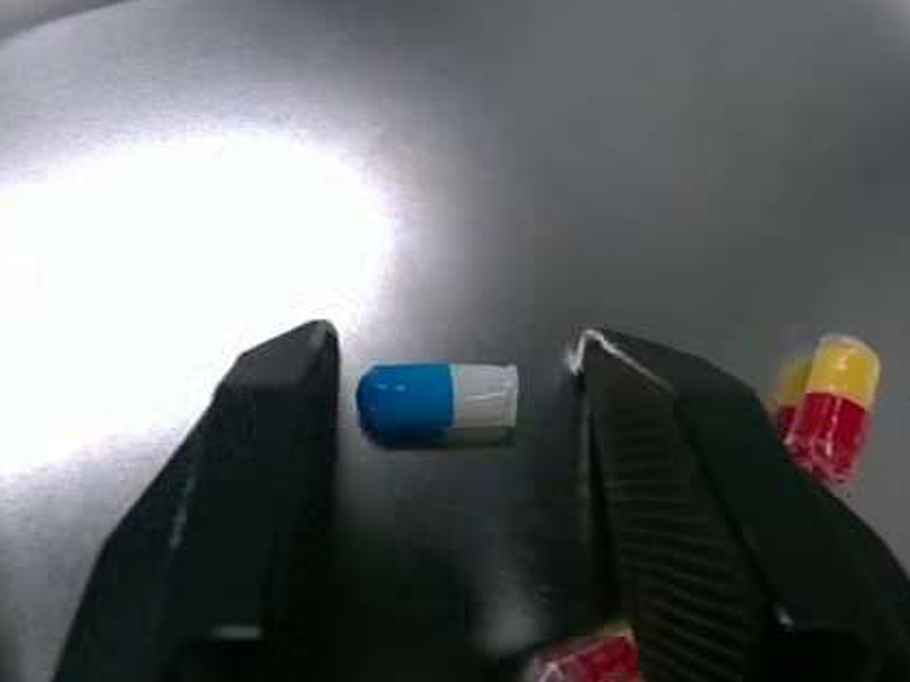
lens-to-blue-white capsule at [439, 400] distance - 9.8 centimeters.
the blue-white capsule at [439, 400] maximum length - 1.9 centimeters.
